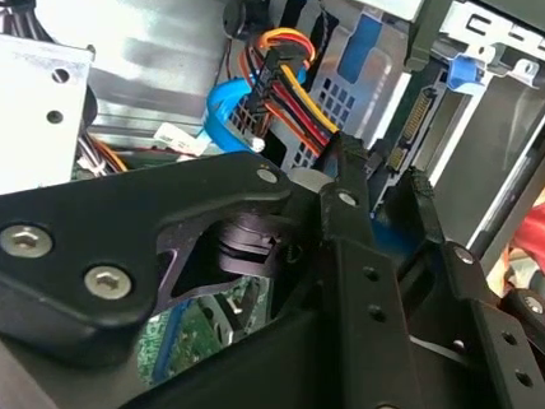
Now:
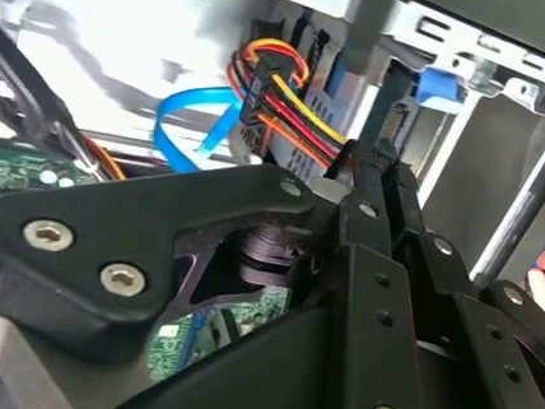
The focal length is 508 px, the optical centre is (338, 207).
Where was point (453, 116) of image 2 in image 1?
[470, 96]
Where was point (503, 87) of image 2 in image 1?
[512, 67]
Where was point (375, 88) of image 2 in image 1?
[408, 75]
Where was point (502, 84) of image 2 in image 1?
[510, 65]
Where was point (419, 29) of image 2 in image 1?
[468, 26]
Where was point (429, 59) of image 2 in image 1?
[463, 48]
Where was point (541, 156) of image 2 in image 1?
[538, 125]
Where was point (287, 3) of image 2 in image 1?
out of view
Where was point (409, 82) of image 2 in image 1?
[440, 68]
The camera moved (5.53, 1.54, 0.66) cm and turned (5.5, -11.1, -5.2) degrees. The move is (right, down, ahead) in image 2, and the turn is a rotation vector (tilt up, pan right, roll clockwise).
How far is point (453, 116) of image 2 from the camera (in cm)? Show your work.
In image 1: (470, 96)
Lens distortion: small
Without the rotation = (470, 96) rotated by (-5.5, 11.1, 5.2) degrees = (587, 158)
Parallax in x = 587 - 453 = 134 px
Pixels from centre = 587 - 338 = 249 px
Depth = (focal length · move right - pixels from centre · move ahead) / parallax = (508 · 5.53 - 249 · 0.66) / 134 = (2809.24 - 164.34) / 134 = 2644.9 / 134 = 19.7 cm
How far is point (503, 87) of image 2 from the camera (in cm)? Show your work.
In image 1: (512, 67)
Lens distortion: small
Without the rotation = (512, 67) rotated by (-5.5, 11.1, 5.2) degrees = (637, 130)
Parallax in x = 637 - 503 = 134 px
Pixels from centre = 637 - 338 = 299 px
Depth = (focal length · move right - pixels from centre · move ahead) / parallax = (508 · 5.53 - 299 · 0.66) / 134 = (2809.24 - 197.34) / 134 = 2611.9 / 134 = 19.5 cm
